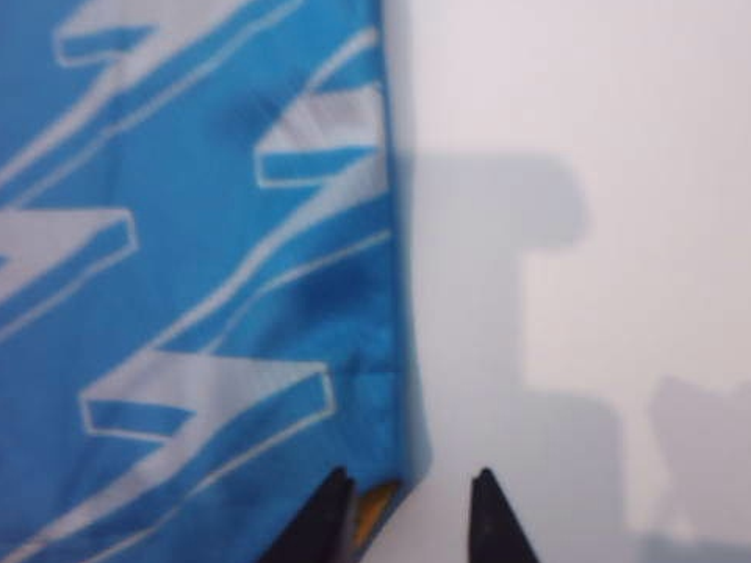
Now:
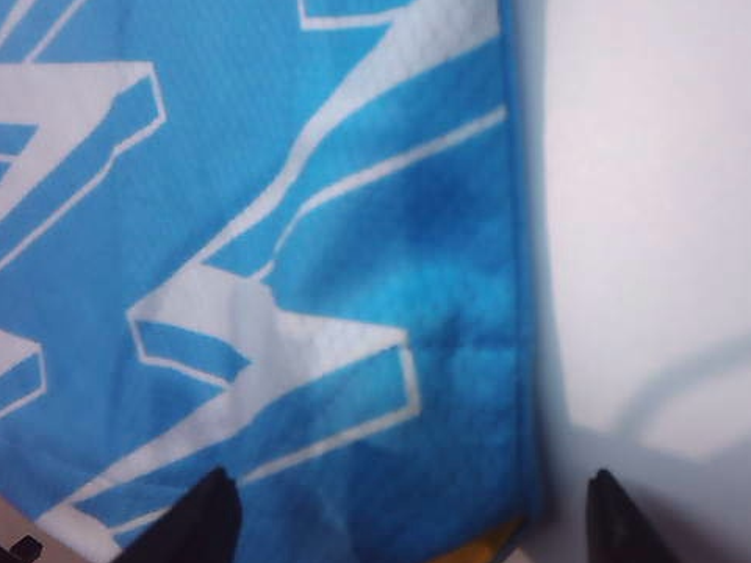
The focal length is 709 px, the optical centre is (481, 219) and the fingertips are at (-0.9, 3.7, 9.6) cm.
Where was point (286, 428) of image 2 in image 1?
[236, 440]
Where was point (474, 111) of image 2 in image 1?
[373, 231]
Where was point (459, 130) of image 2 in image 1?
[363, 242]
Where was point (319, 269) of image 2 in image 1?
[266, 331]
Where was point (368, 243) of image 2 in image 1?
[301, 312]
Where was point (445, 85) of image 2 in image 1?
[357, 217]
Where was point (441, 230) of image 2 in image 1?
[350, 301]
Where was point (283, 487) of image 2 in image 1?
[230, 487]
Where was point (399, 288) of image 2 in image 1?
[321, 338]
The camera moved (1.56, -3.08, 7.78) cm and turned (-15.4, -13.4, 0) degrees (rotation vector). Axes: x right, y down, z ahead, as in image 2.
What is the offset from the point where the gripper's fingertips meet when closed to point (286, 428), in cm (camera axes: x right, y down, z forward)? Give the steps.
Same point in image 1: (236, 440)
Lens distortion: small
Without the rotation = (236, 440) rotated by (15.4, 13.4, 0) degrees = (418, 236)
Shift in y = 236 - 428 = -192 px
Pixels from centre = 236 - 219 = 17 px
Depth = (focal length × move down - pixels from centre × move ahead) / shift = (709 × (-3.08) - 17 × 7.78) / (-192) = (-2183.72 - 132.26) / (-192) = -2315.98 / (-192) = 12.1 cm
Right of the camera = (x - centre x) × depth / focal length = (286 - 481) × 12.1 / 709 = -3.3 cm
Down from the camera = (y - centre y) × depth / focal length = (428 - 219) × 12.1 / 709 = 3.6 cm
From the fingertips = (right, down, depth) - fingertips = (-3.3, 3.6, 12.1) - (-0.9, 3.7, 9.6) = (-2.4, -0.1, 2.5) cm
Between the fingers? no
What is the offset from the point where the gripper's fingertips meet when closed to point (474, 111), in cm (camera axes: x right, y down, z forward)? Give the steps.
Same point in image 1: (373, 231)
Lens distortion: small
Without the rotation = (373, 231) rotated by (15.4, 13.4, 0) degrees = (540, 36)
Shift in y = 36 - 111 = -75 px
Pixels from centre = 36 - 219 = -183 px
Depth = (focal length × move down - pixels from centre × move ahead) / shift = (709 × (-3.08) - (-183) × 7.78) / (-75) = (-2183.72 - (-1423.74)) / (-75) = -759.98 / (-75) = 10.1 cm
Right of the camera = (x - centre x) × depth / focal length = (474 - 481) × 10.1 / 709 = -0.1 cm
Down from the camera = (y - centre y) × depth / focal length = (111 - 219) × 10.1 / 709 = -1.5 cm
From the fingertips = (right, down, depth) - fingertips = (-0.1, -1.5, 10.1) - (-0.9, 3.7, 9.6) = (0.8, -5.2, 0.5) cm
Between the fingers? no
